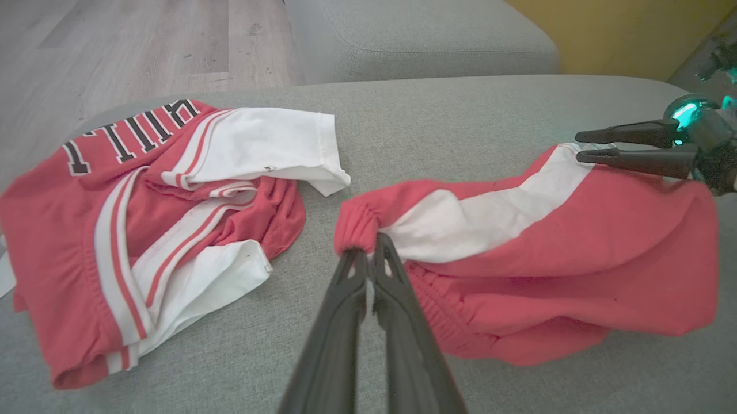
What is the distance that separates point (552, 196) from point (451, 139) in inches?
4.63

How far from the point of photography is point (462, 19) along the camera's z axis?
0.601 metres

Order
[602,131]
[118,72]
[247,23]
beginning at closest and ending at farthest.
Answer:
[602,131] < [118,72] < [247,23]

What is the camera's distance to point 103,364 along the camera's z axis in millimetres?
143

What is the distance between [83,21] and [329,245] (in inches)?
72.09

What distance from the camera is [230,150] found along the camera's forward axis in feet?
0.690

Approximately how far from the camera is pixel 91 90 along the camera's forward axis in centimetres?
89.8

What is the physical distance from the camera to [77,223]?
0.161 meters

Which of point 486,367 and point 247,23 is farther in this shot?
point 247,23

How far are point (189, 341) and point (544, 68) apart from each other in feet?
2.726

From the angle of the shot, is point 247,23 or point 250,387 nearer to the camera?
point 250,387

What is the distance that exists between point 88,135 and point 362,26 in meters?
0.507

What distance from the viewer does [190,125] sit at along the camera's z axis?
0.229 metres

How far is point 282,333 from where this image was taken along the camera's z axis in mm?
178

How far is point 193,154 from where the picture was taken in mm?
207

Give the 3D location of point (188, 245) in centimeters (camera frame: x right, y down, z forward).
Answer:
(-11.9, 1.8, 18.4)

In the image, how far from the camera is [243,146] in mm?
214

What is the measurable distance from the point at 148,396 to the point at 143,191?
0.128 metres

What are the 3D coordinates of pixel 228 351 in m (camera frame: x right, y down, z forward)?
(-0.085, 0.082, 0.169)

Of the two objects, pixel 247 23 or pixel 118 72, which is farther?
pixel 247 23

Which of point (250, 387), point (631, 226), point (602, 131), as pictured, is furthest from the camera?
point (602, 131)

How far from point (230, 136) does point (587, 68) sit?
2.774ft

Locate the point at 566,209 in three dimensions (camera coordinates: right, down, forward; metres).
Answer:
(0.148, -0.007, 0.207)
